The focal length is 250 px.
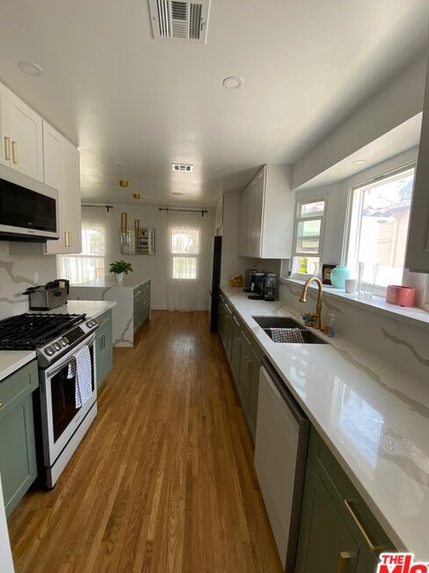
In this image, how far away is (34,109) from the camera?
6.30 ft

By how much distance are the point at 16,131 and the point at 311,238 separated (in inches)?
110

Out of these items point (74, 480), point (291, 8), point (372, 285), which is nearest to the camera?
point (291, 8)

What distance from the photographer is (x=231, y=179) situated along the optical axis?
3.59m

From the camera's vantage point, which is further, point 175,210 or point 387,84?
point 175,210

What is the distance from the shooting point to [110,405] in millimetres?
2423

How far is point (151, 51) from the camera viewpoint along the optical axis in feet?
4.30

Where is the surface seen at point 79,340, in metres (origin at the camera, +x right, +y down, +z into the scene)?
(-1.00, 0.40, 1.82)

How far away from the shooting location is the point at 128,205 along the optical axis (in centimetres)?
599

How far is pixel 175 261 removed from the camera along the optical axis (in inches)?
246

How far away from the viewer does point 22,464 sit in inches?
53.1

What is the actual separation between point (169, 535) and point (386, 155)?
2.71 metres

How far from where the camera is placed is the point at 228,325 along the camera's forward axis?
11.2 ft

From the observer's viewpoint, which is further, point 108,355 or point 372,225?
point 108,355

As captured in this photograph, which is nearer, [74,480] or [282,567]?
[282,567]

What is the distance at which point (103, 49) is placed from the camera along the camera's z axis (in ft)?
4.26

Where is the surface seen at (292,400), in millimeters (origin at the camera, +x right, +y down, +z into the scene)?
(375, 546, 1213)

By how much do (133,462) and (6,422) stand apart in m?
0.93

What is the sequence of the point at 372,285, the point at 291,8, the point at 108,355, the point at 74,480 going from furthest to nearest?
the point at 108,355 → the point at 372,285 → the point at 74,480 → the point at 291,8

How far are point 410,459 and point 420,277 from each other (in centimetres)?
117

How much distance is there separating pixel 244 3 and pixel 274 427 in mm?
1953

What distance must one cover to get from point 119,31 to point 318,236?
91.2 inches

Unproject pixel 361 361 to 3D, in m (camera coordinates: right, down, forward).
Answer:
(0.87, 0.44, 1.50)
